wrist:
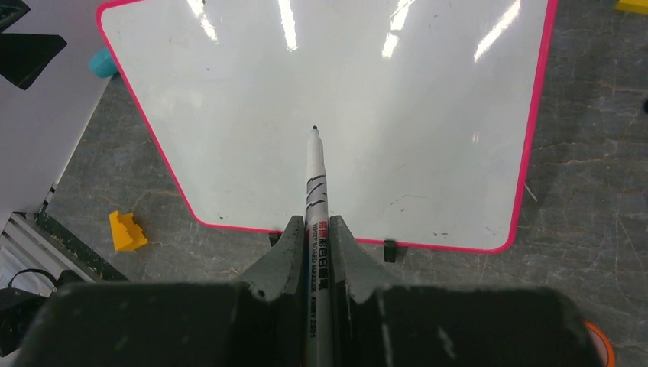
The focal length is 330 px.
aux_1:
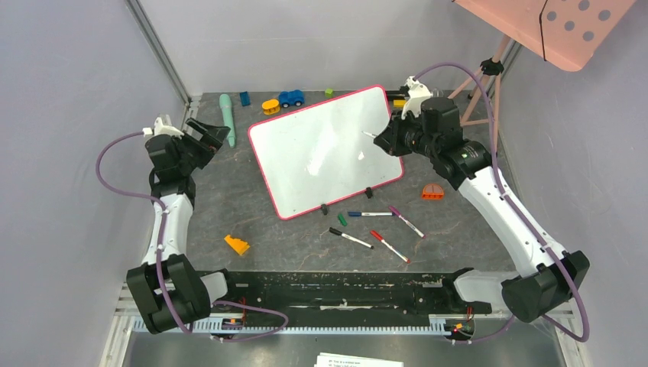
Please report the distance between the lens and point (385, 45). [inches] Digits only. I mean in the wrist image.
10.6
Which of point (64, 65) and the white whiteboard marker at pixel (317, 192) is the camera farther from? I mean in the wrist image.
point (64, 65)
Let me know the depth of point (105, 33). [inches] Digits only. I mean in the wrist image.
13.8
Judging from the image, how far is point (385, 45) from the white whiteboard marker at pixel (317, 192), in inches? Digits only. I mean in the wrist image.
7.0
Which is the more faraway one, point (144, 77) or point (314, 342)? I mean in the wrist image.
point (144, 77)
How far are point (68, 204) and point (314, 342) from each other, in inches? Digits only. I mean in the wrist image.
28.6
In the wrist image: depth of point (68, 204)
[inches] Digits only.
24.7
